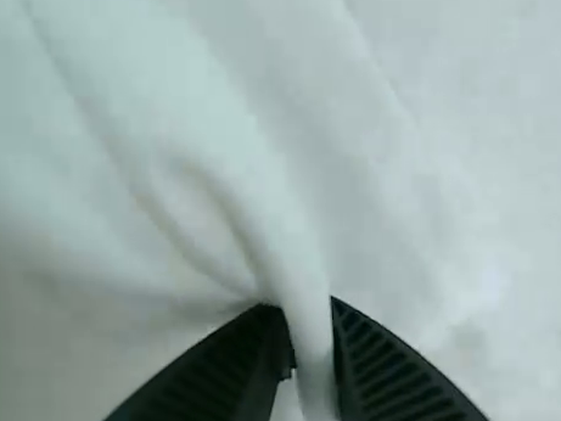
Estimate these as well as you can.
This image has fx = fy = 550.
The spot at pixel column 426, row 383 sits 0.097 meters from the camera.
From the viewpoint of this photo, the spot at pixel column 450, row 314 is 0.125 meters away.
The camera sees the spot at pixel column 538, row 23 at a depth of 0.107 meters.
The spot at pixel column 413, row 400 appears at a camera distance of 0.093 meters.
